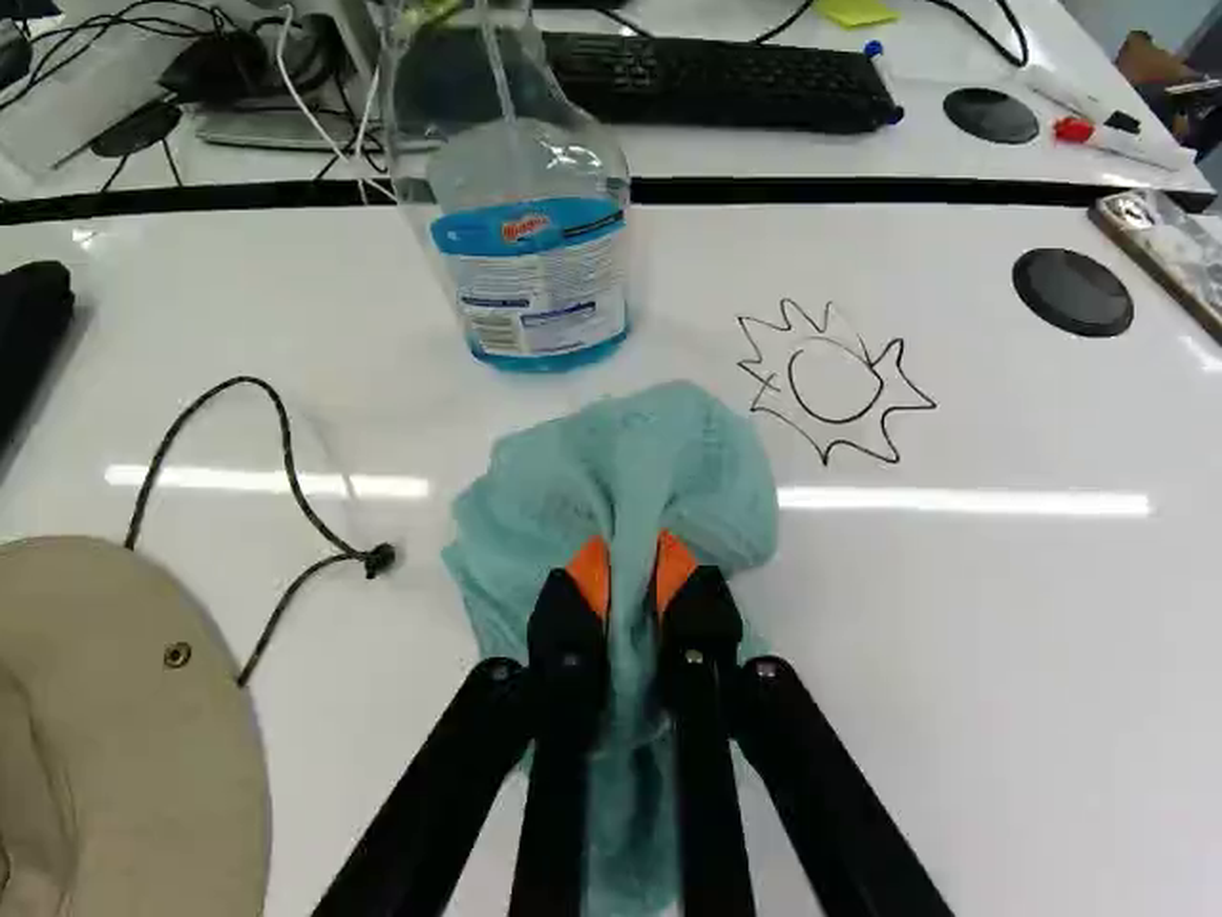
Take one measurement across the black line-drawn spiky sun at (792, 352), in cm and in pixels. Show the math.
Physical size: about 12.0 cm
Edge pixels: (740, 317), (887, 418)
Size in pixels = sqrt((887 - 740)^2 + (418 - 317)^2) = 178 px
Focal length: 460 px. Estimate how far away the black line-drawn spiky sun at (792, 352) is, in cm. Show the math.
Depth = focal length * physical size / size in pixels = 460 * 12.0 / 178 = 31.0 cm
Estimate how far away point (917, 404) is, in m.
0.298
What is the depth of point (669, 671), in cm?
12.2
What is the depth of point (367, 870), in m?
0.080
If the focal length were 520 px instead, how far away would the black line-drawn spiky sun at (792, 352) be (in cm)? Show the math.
Depth = focal length * physical size / size in pixels = 520 * 12.0 / 178 = 35.1 cm
